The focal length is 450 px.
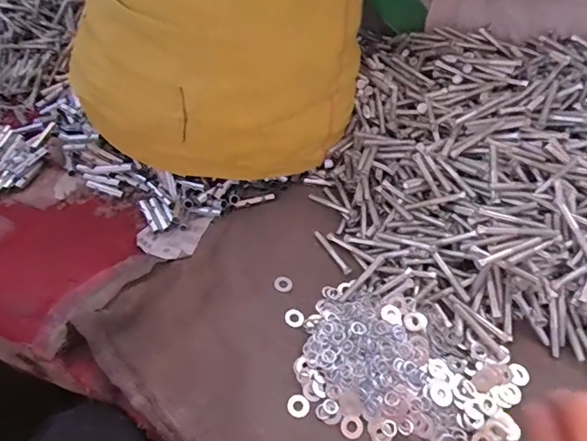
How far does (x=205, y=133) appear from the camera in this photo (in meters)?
0.441

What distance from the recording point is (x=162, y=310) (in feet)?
1.268

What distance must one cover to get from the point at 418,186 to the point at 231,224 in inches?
7.70

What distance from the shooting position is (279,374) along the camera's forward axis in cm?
36.8

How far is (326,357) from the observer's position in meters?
0.369

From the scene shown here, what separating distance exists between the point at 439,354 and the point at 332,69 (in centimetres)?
28.0

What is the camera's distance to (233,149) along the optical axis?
0.449 meters

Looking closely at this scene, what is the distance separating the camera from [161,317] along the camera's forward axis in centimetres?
38.1

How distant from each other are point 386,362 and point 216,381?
139 millimetres

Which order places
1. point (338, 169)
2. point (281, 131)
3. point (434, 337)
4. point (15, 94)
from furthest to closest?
point (15, 94) → point (338, 169) → point (281, 131) → point (434, 337)

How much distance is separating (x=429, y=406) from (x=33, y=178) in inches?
18.81

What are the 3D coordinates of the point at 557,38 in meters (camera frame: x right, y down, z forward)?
(0.291, -0.200, 0.490)

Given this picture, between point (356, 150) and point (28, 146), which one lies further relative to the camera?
point (28, 146)

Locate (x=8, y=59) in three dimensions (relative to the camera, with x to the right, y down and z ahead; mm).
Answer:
(-389, -219, 607)

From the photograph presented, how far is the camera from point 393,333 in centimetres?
37.7

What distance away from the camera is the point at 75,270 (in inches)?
16.88

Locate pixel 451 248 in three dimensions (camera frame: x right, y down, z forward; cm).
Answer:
(14.8, 2.7, 41.8)

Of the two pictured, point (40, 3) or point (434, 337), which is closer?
point (434, 337)

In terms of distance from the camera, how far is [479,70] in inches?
19.37

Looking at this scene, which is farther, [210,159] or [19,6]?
[19,6]

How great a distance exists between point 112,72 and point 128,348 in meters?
0.287

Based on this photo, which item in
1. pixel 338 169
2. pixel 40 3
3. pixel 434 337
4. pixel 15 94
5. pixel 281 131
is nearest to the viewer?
pixel 434 337

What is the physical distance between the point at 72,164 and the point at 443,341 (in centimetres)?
44.6
